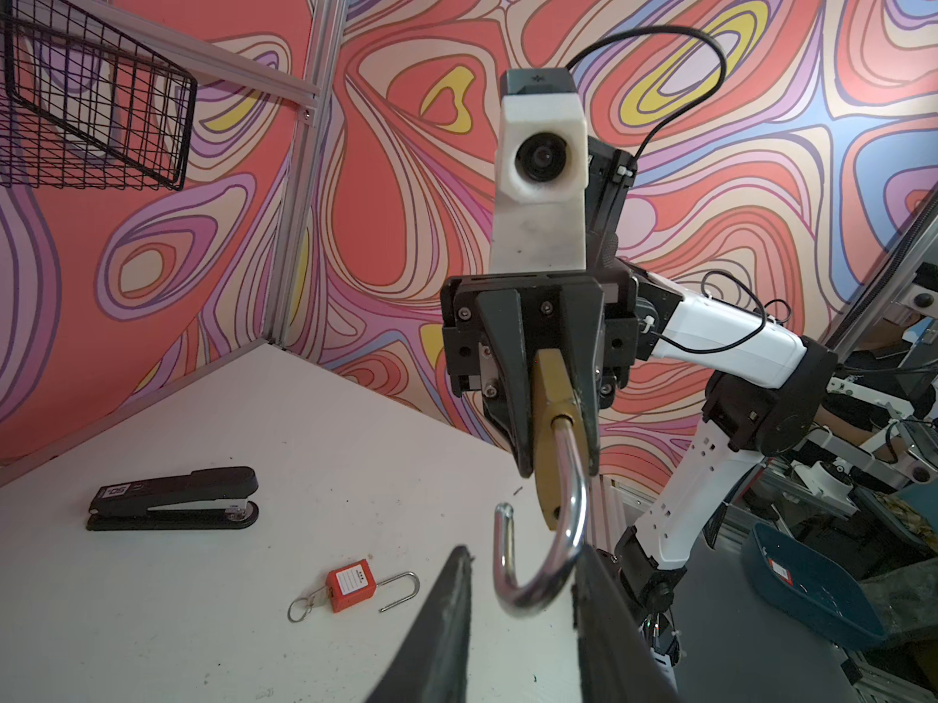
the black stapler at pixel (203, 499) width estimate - 59 millimeters
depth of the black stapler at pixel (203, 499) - 458 millimeters
